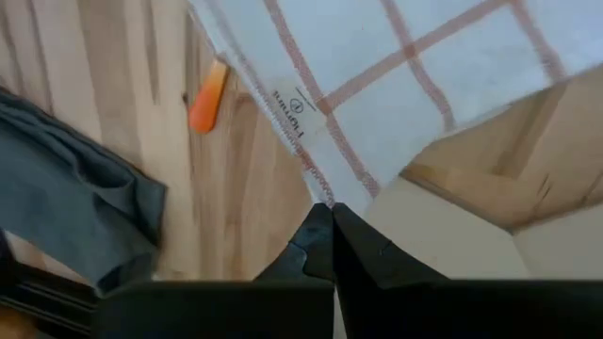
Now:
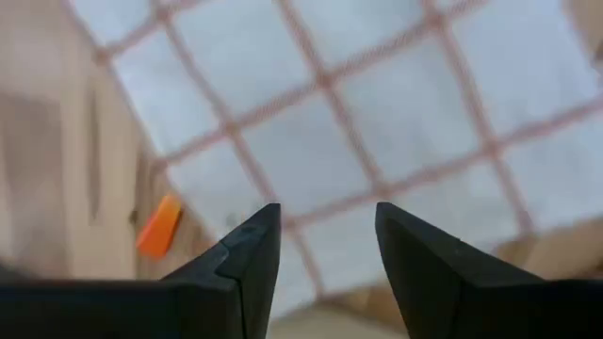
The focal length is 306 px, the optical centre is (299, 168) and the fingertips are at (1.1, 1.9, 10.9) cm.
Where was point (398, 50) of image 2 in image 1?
out of view
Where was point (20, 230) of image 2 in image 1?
[102, 115]
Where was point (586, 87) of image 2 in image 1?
out of view
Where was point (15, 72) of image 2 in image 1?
out of view
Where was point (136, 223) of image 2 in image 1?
[187, 102]
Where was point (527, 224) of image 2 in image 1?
[555, 71]
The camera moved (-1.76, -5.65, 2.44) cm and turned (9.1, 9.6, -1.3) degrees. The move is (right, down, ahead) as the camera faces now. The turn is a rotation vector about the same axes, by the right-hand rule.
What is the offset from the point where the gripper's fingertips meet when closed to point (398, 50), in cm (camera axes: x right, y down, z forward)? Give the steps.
Same point in image 1: out of view, so can't triangulate
Estimated depth ~ 16.3 cm
Right of the camera = (x - centre x) * depth / focal length = (398 - 299) * 16.3 / 306 = 5.3 cm
Down from the camera = (y - centre y) * depth / focal length = (50 - 168) * 16.3 / 306 = -6.3 cm
From the fingertips = (right, down, depth) - fingertips = (5.3, -6.3, 16.3) - (1.1, 1.9, 10.9) = (4.2, -8.2, 5.4) cm
Between the fingers? no
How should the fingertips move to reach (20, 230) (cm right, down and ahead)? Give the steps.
Same point in image 1: (102, 115)
Lens distortion: small
With the camera's turn undone = (102, 115) rotated by (-9.1, -9.6, 1.3) degrees = (25, 155)
Disparity in y = 155 - 230 = -75 px
Pixels from centre = 155 - 168 = -13 px
Depth = (focal length * move down - pixels from centre * move ahead) / disparity = (306 * (-5.65) - (-13) * 2.44) / (-75) = (-1728.9 - (-31.72)) / (-75) = -1697.18 / (-75) = 22.6 cm
Right of the camera ~ -20.9 cm
Down from the camera ~ 4.6 cm
From the fingertips = (right, down, depth) - fingertips = (-20.9, 4.6, 22.6) - (1.1, 1.9, 10.9) = (-22.0, 2.7, 11.7) cm
Between the fingers? no
